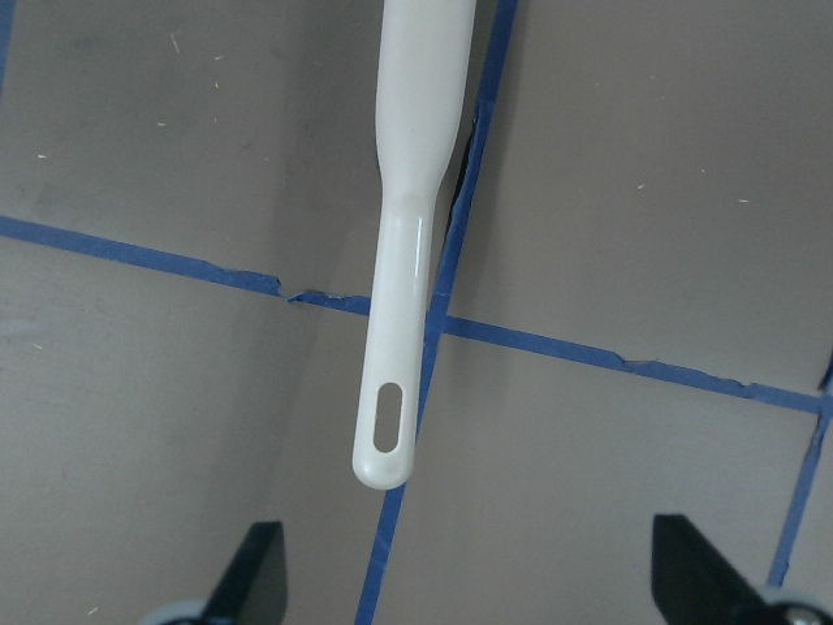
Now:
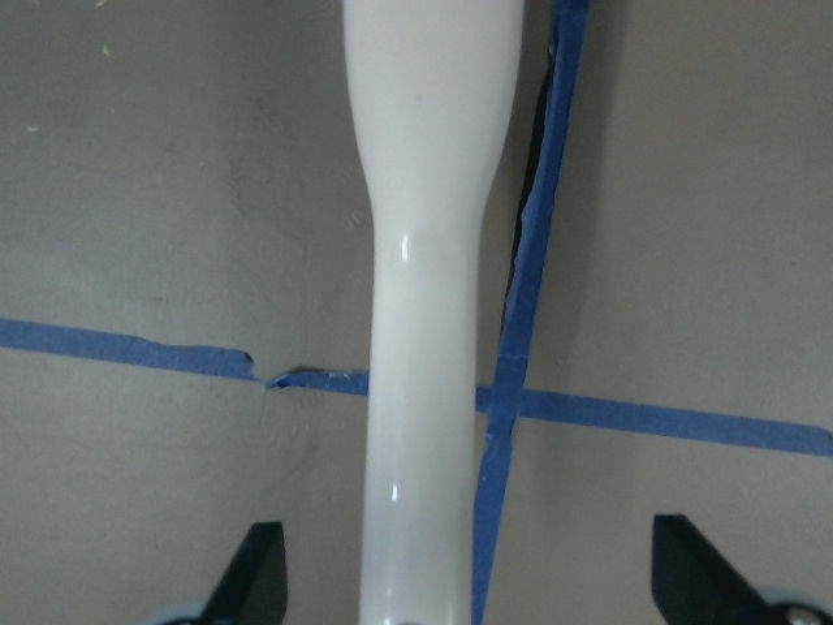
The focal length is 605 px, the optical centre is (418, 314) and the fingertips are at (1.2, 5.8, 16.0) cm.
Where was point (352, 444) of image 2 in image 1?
[337, 343]
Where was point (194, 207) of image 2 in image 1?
[257, 184]
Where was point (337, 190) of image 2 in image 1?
[346, 183]
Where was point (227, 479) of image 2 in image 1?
[252, 363]
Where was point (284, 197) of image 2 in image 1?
[314, 184]
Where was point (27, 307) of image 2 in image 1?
[135, 236]
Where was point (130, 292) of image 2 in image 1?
[207, 232]
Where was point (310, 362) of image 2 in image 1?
[317, 287]
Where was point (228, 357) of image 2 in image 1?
[264, 279]
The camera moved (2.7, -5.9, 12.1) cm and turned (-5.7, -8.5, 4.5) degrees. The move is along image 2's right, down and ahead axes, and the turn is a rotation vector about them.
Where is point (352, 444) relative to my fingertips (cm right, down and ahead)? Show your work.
Match in image 1: (337, 343)
Lens distortion: small
Without the rotation = (337, 343) rotated by (5.7, 8.5, -4.5) degrees = (427, 285)
Parallax in y = 285 - 444 = -159 px
Pixels from centre = 285 - 314 = -29 px
Depth = (focal length * move down - pixels from centre * move ahead) / parallax = (605 * (-5.9) - (-29) * 12.1) / (-159) = (-3569.5 - (-350.9)) / (-159) = -3218.6 / (-159) = 20.2 cm
Right of the camera = (x - centre x) * depth / focal length = (352 - 418) * 20.2 / 605 = -2.2 cm
Down from the camera = (y - centre y) * depth / focal length = (444 - 314) * 20.2 / 605 = 4.3 cm
From the fingertips = (right, down, depth) - fingertips = (-2.2, 4.3, 20.2) - (1.2, 5.8, 16.0) = (-3.4, -1.5, 4.2) cm
Would the fingertips close on that exact spot? no
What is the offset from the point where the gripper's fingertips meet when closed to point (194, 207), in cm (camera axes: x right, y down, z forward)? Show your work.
Match in image 1: (257, 184)
Lens distortion: small
Without the rotation = (257, 184) rotated by (5.7, 8.5, -4.5) degrees = (335, 134)
Parallax in x = 335 - 194 = 141 px
Pixels from centre = 335 - 418 = -83 px
Depth = (focal length * move right - pixels from centre * move ahead) / parallax = (605 * 2.7 - (-83) * 12.1) / 141 = (1633.5 - (-1004.3)) / 141 = 2637.8 / 141 = 18.7 cm
Right of the camera = (x - centre x) * depth / focal length = (194 - 418) * 18.7 / 605 = -6.9 cm
Down from the camera = (y - centre y) * depth / focal length = (207 - 314) * 18.7 / 605 = -3.3 cm
From the fingertips = (right, down, depth) - fingertips = (-6.9, -3.3, 18.7) - (1.2, 5.8, 16.0) = (-8.1, -9.1, 2.7) cm
Would the fingertips close on that exact spot? no
